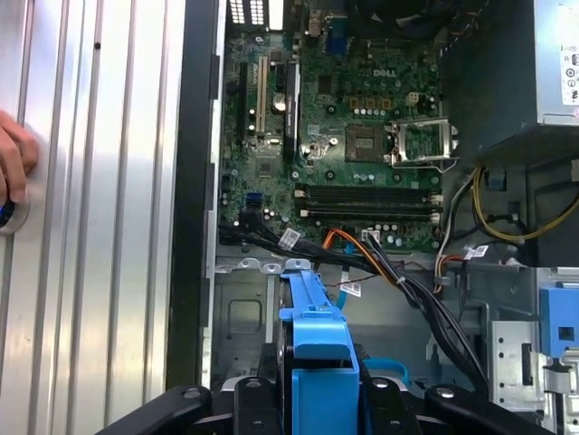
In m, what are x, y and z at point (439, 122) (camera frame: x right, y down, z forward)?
(0.164, -0.108, 0.387)

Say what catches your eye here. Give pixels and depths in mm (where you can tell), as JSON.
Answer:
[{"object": "cables", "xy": [397, 276]}, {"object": "motherboard", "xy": [352, 100], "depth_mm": 400}]

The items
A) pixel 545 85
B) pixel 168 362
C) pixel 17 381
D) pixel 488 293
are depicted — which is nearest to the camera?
pixel 168 362

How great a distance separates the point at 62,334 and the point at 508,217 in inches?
20.39

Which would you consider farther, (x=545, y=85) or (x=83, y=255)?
(x=83, y=255)

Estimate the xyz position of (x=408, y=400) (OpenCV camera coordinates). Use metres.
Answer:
(0.039, 0.058, 0.116)

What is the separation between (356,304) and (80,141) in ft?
1.204

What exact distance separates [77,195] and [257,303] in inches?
9.36

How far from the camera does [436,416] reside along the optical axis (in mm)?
111

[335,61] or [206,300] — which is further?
[335,61]

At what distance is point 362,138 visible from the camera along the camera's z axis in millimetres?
403

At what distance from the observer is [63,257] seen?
1.300 feet

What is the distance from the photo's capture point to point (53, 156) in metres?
0.407

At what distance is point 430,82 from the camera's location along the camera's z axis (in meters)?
0.411

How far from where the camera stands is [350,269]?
35.0 cm

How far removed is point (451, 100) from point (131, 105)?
365 mm

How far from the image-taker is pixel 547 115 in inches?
10.38

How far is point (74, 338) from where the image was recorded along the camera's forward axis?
1.276 ft
